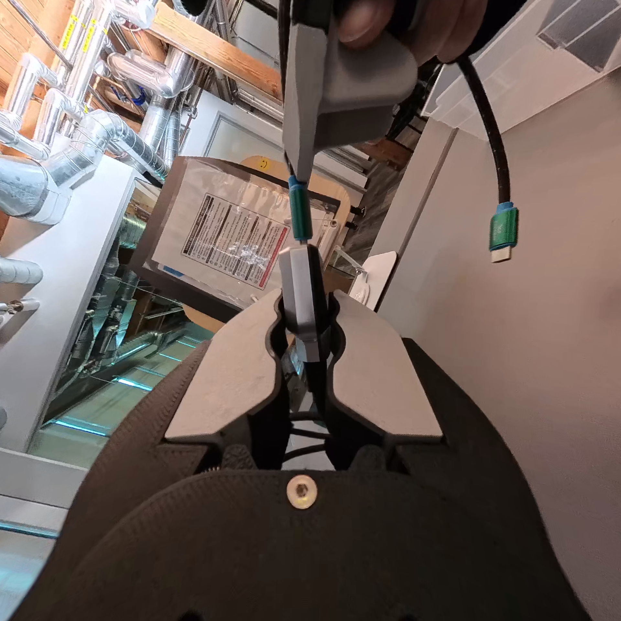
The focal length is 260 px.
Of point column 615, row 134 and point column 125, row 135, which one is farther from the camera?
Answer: Point column 125, row 135.
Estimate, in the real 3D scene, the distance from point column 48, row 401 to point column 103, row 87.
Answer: Around 3.42 m.
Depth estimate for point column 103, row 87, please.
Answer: Around 2.92 m.
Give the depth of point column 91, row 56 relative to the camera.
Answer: Around 2.07 m.
